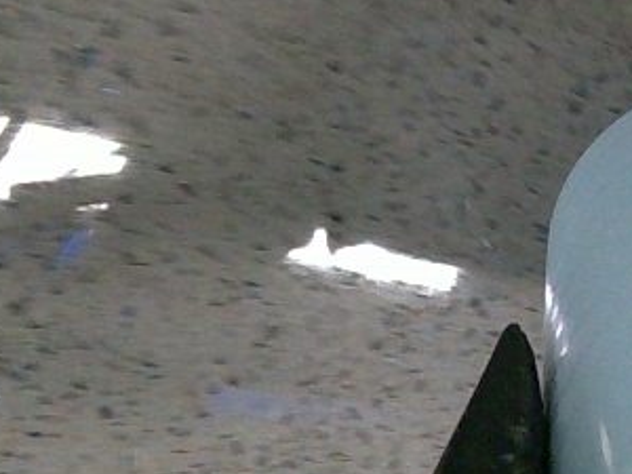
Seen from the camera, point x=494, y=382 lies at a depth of 9 centimetres.
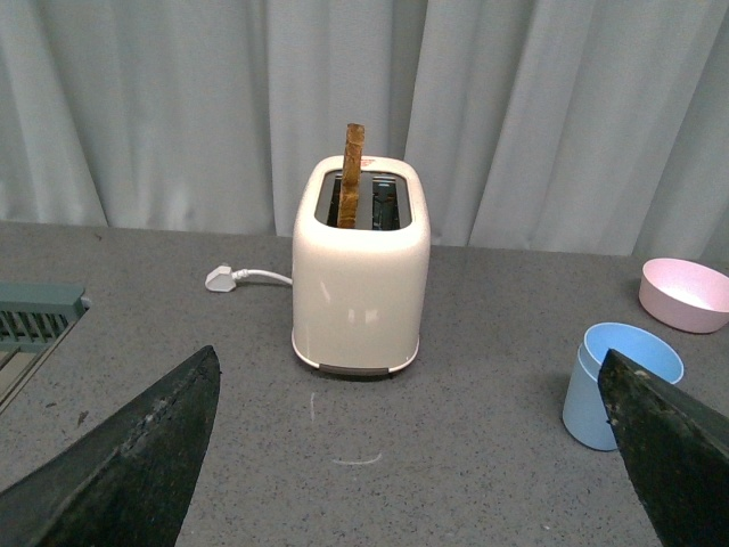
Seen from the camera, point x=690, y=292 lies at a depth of 63 centimetres.
